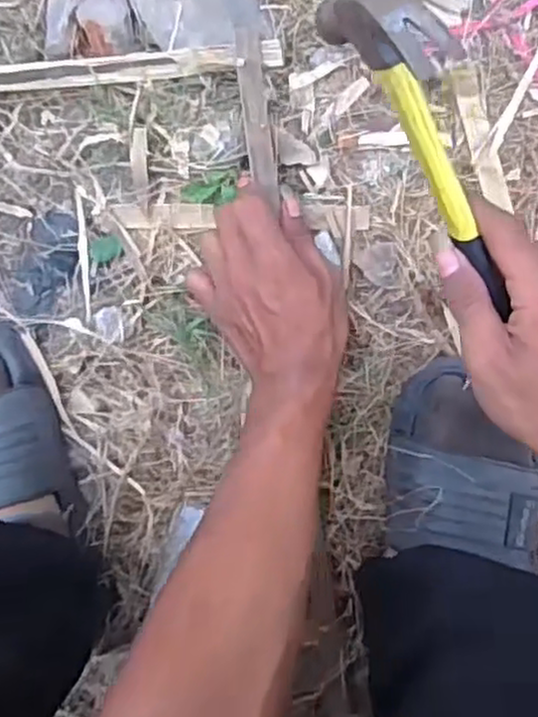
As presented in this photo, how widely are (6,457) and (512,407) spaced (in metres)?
0.336

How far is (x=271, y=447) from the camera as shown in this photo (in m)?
0.398

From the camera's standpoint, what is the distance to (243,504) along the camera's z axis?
0.372 m

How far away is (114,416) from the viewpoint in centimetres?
53.7

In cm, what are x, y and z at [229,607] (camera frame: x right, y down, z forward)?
(-1.6, 10.7, 33.2)

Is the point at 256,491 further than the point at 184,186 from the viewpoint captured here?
No

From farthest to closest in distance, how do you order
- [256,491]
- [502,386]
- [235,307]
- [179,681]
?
[235,307] > [256,491] > [502,386] > [179,681]

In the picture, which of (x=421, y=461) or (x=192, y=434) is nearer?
(x=421, y=461)

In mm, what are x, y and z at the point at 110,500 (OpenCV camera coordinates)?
(-112, 99, 546)

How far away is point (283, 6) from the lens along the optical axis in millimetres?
426

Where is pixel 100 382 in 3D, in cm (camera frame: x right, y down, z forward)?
(-11.9, 1.5, 53.2)

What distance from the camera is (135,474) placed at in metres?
0.549

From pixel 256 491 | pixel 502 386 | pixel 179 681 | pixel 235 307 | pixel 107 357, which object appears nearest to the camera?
pixel 179 681

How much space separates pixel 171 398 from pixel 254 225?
6.23 inches

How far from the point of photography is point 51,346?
20.69 inches

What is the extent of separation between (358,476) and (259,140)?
24.5cm

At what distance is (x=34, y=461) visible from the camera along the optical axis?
519 millimetres

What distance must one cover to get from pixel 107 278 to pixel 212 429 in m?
0.129

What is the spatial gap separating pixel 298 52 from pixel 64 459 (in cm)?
33.2

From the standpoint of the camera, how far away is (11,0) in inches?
17.88

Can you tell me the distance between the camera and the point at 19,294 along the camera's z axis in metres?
0.517

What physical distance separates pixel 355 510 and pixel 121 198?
0.272 metres

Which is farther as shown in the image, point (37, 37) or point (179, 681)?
point (37, 37)
